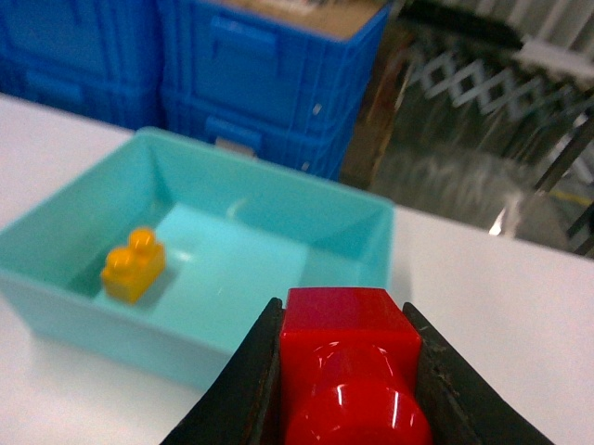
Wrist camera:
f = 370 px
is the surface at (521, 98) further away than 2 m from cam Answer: No
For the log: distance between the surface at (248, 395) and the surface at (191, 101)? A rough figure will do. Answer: ~0.66 m
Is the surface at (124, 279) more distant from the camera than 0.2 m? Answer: Yes
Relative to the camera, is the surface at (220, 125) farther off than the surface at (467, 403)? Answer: Yes
